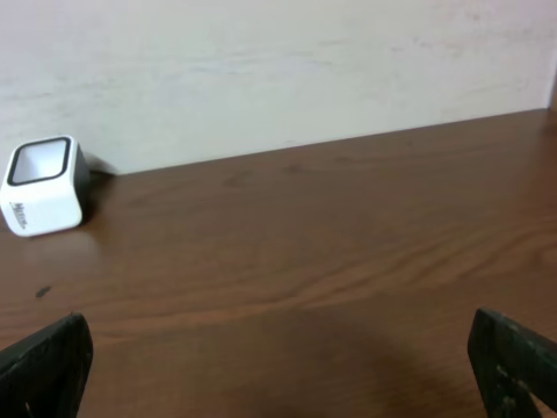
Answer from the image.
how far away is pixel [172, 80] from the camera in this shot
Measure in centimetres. 53.4
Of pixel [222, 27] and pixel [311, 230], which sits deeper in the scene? pixel [222, 27]
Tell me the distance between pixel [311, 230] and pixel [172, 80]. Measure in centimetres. 30.4
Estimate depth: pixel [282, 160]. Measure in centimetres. 57.5
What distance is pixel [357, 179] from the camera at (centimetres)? 49.9
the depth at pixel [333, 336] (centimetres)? 29.2
